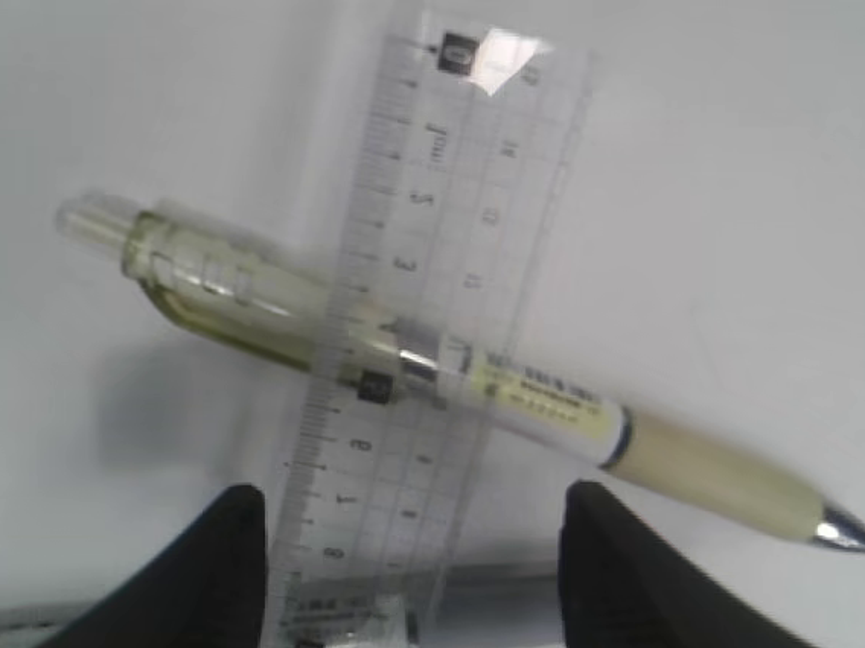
To center the gripper on the beige pen, go left or right?
left
If the end effector wanted to touch the ruler, how should it shift along each of its own axes? Measure in millimeters.
right: 10; up: 65; forward: 19
Still short of the beige pen after the jaws advance 36 mm straight ahead? True or false?
False.
